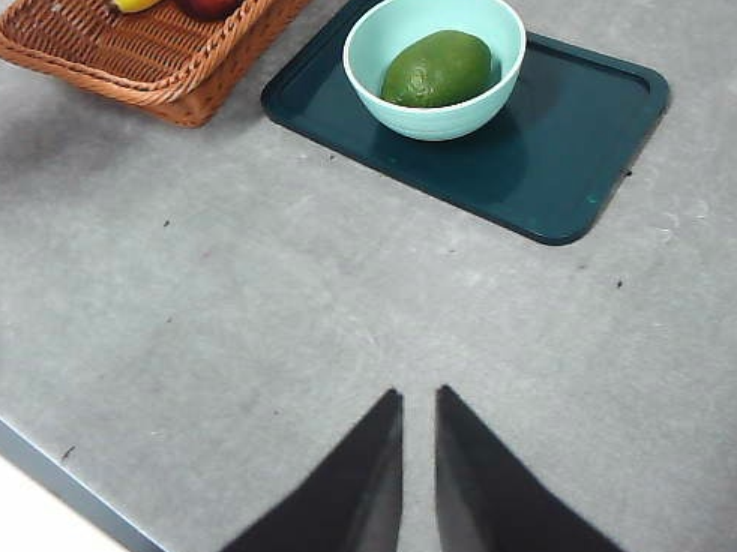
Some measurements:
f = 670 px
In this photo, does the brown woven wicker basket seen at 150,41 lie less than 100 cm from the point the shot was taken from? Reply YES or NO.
YES
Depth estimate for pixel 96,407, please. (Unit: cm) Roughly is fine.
roughly 41 cm
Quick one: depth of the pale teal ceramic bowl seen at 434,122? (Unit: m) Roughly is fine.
roughly 0.42 m
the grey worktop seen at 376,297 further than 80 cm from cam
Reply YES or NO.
NO
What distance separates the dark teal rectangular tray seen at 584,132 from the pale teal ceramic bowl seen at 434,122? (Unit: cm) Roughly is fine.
roughly 11 cm
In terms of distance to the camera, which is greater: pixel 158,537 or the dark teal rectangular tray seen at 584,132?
the dark teal rectangular tray seen at 584,132
